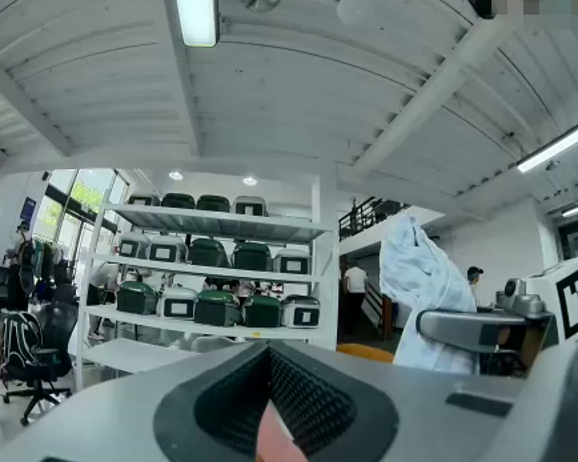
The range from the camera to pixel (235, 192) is 5.1 meters.
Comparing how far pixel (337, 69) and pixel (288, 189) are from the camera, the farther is pixel (288, 189).
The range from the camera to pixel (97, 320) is 2.0 meters.
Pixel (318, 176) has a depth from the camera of 2.2 meters.
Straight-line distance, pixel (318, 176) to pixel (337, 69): 1.1 meters.
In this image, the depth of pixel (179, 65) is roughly 1.0 meters.
